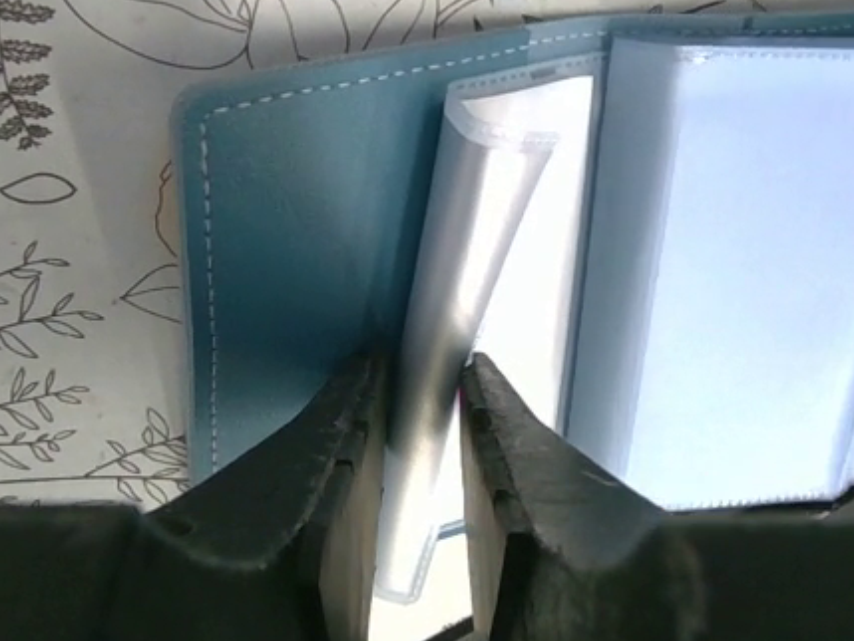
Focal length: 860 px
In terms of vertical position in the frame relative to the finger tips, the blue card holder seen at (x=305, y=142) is further up.
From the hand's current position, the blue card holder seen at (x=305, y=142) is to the left.
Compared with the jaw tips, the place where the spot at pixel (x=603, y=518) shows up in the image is lower.
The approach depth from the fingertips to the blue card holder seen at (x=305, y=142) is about 16 millimetres.
